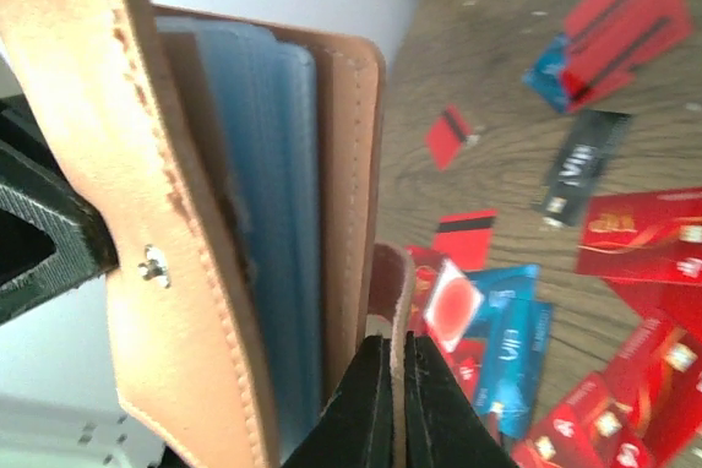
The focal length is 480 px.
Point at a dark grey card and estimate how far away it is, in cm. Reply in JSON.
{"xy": [597, 132], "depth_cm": 33.9}
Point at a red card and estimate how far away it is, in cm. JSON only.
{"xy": [657, 234], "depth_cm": 26.7}
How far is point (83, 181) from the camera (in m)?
0.10
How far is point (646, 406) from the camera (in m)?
0.23
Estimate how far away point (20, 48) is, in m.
0.09
